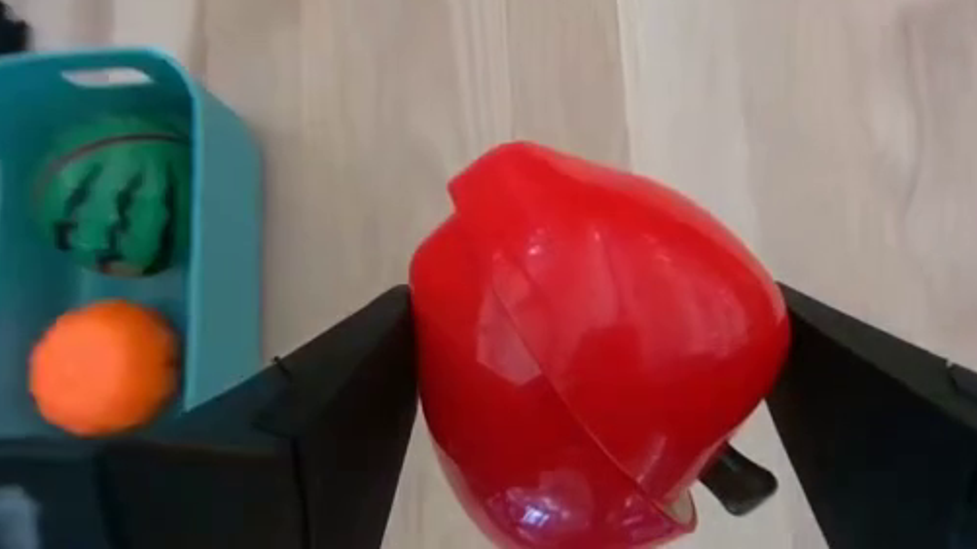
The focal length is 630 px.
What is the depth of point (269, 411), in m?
0.062
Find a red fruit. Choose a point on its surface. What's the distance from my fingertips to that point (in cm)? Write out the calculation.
Where the fingertips would meet: pixel (587, 308), depth: about 10.9 cm
Red fruit: pixel (594, 343), depth: about 7.4 cm
Ahead = object depth - fingertip depth = 7.4 - 10.9 = -3.5 cm
Right of the fingertips: about -0.2 cm
Down from the fingertips: about -0.2 cm
Distance = sqrt(ahead^2 + right^2 + down^2) = sqrt((-3.5)^2 + (-0.2)^2 + (-0.2)^2) = 3.5 cm
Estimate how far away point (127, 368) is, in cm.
23.2
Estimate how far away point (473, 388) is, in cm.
7.9
